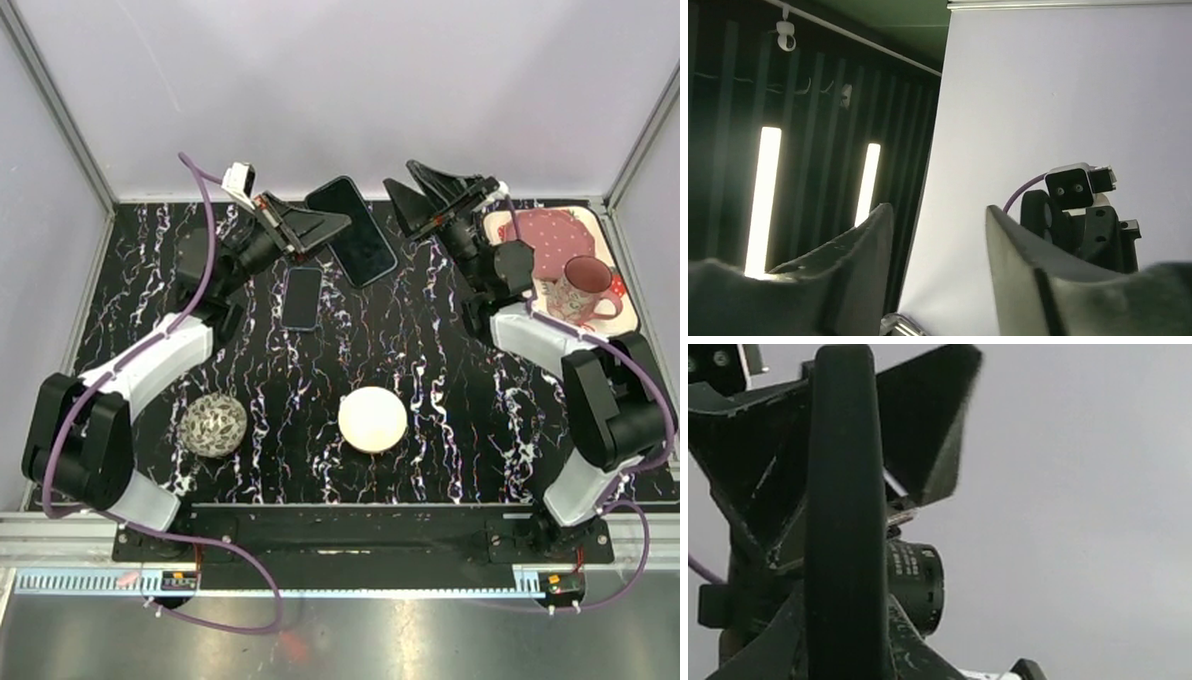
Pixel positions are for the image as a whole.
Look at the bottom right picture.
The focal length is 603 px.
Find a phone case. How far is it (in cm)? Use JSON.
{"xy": [845, 536], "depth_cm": 9.1}
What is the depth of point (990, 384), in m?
0.75
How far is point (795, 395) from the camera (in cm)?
20.9
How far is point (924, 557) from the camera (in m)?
0.35
